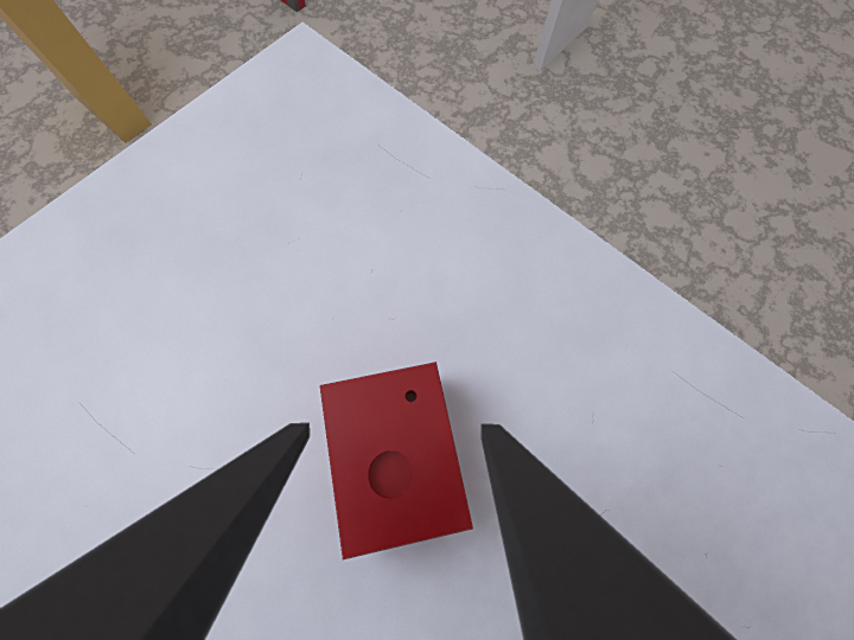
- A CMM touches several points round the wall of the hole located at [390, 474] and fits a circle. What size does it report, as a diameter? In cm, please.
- 1.6 centimetres
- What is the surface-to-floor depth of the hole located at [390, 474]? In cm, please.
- 0.4 centimetres
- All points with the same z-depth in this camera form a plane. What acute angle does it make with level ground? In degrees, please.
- 18 deg
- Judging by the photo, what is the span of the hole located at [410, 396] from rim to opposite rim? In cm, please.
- 0.4 centimetres
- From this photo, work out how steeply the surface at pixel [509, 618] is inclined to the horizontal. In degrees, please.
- 0 deg
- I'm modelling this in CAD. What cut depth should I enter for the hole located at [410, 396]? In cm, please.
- 0.7 centimetres
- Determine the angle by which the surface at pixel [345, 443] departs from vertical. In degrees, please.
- 90 deg
